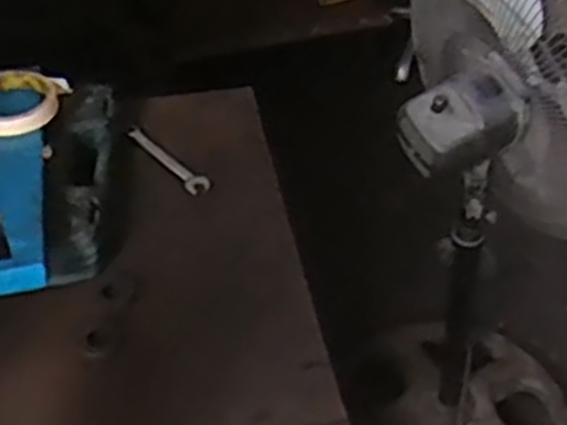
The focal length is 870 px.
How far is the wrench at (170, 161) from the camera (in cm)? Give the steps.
Opposite edges: (127, 132), (206, 191)
True size across the line of sight ~ 11.4 cm
Size in pixels = sqrt((206 - 127)**2 + (191 - 132)**2) = 99 px
Depth = focal length * true size / size in pixels = 870 * 11.4 / 99 = 100.2 cm
